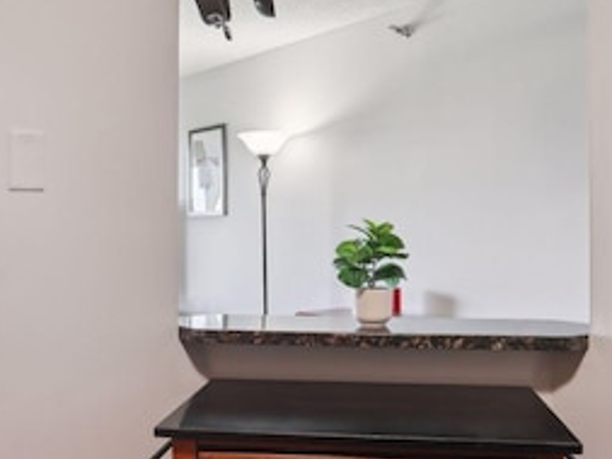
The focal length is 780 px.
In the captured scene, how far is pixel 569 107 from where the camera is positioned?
3430 millimetres

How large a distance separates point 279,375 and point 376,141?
285 cm

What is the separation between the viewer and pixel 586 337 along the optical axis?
1581mm

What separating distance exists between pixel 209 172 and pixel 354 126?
1631mm

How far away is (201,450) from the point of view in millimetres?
1311

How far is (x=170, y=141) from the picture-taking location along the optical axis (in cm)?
167

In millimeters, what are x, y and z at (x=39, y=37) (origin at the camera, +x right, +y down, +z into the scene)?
(-522, -375, 1487)

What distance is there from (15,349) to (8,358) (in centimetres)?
2

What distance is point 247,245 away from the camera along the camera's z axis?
5433mm

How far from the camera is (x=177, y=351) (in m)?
1.67

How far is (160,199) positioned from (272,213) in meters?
3.55

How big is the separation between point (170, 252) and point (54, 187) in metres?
0.29

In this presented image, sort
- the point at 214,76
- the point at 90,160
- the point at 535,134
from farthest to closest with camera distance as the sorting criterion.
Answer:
1. the point at 214,76
2. the point at 535,134
3. the point at 90,160

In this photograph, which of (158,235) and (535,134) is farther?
(535,134)

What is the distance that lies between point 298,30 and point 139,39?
319cm

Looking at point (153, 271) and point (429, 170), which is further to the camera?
point (429, 170)

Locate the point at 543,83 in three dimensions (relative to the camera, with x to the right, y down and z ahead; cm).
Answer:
(105, -65, 355)

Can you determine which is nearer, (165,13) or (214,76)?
(165,13)

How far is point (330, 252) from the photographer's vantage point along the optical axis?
472 centimetres

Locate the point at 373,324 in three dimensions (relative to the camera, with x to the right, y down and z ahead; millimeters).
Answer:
(143, 208, 1707)

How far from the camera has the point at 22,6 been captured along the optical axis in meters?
1.47

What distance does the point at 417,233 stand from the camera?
415 cm

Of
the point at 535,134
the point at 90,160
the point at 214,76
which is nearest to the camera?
the point at 90,160
